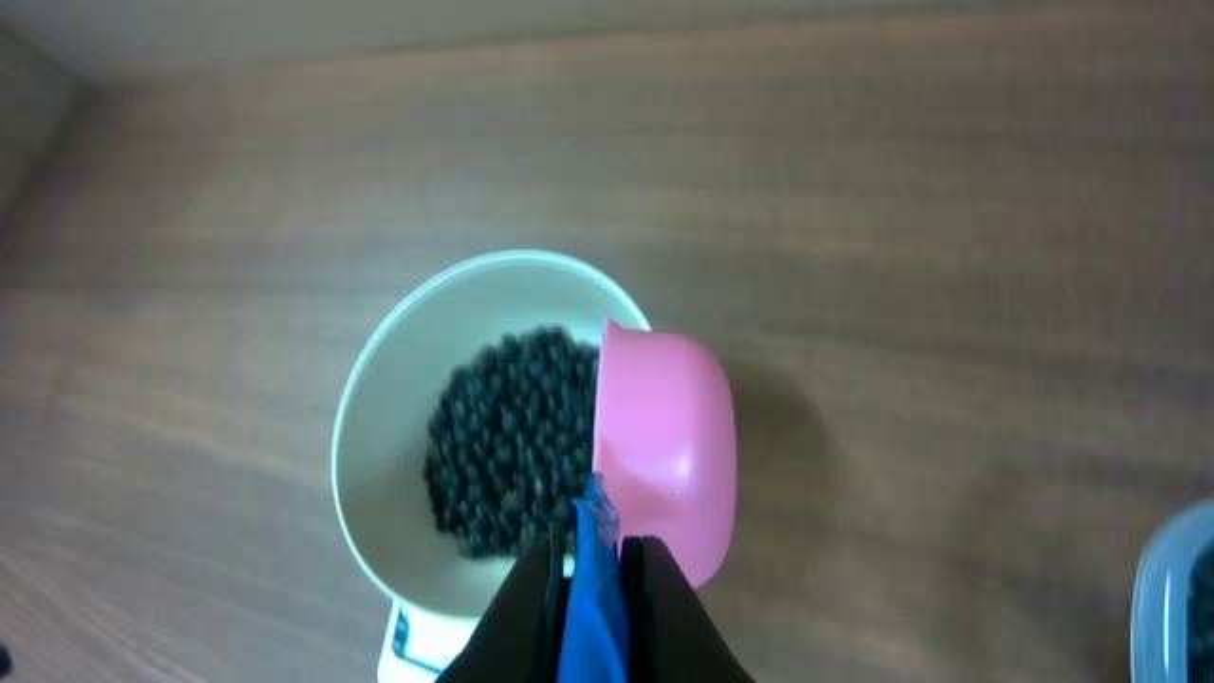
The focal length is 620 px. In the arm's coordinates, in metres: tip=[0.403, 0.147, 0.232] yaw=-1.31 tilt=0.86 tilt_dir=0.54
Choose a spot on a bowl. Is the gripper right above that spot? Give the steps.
Bowl: pixel (513, 291)
Where the gripper would land: (750, 584)
Gap right in the image ≈ -0.102 m
Gap up in the image ≈ 0.141 m
Image right, in the arm's axes = (cos(yaw), sin(yaw)) = (cos(-1.31), sin(-1.31)) = (0.258, -0.966)
Image up, in the arm's axes = (-sin(yaw), cos(yaw)) = (0.966, 0.258)
Move = gap right * image right + gap up * image up = -0.102 * (0.258, -0.966) + 0.141 * (0.966, 0.258) = (0.110, 0.135) m
Goal = tip + move = (0.403, 0.147) + (0.110, 0.135) = (0.513, 0.282) m
Distance to move = sqrt(0.110^2 + 0.135^2) = 0.174 m
Lined up (within 0.02 m)? 0.174 >= 0.02, so no
